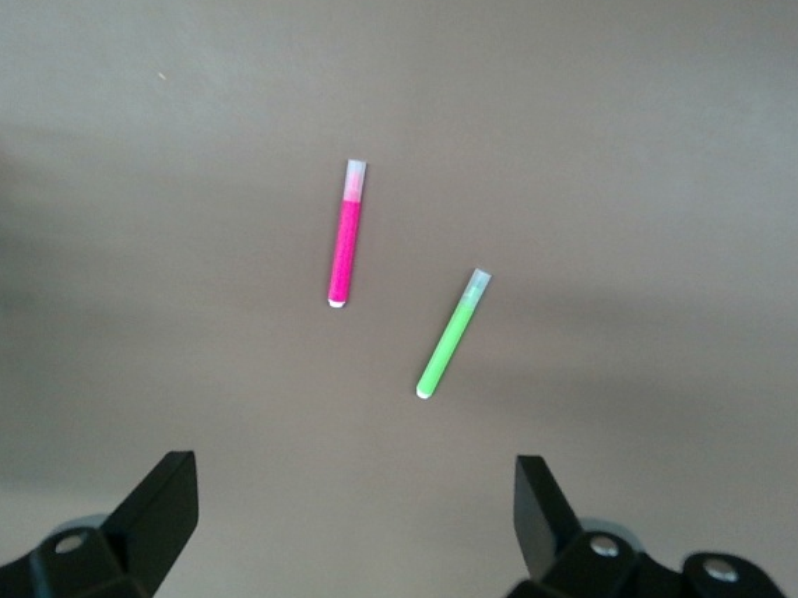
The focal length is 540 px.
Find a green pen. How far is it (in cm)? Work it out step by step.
Position in the image: (480, 280)
Opposite edges: (420, 397), (483, 271)
Size in the image = sqrt((483 - 420)^2 + (397 - 271)^2) = 141 px
Physical size: about 13.3 cm
Distance = focal length * physical size / size in the image = 540 * 13.3 / 141 = 50.9 cm
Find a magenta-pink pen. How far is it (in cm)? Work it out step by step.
Position in the image: (348, 220)
Opposite edges: (336, 307), (357, 160)
Size in the image = sqrt((357 - 336)^2 + (307 - 160)^2) = 148 px
Physical size: about 13.2 cm
Distance = focal length * physical size / size in the image = 540 * 13.2 / 148 = 48.2 cm
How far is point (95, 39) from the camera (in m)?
0.459
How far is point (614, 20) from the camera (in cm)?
44.6
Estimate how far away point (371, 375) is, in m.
0.513
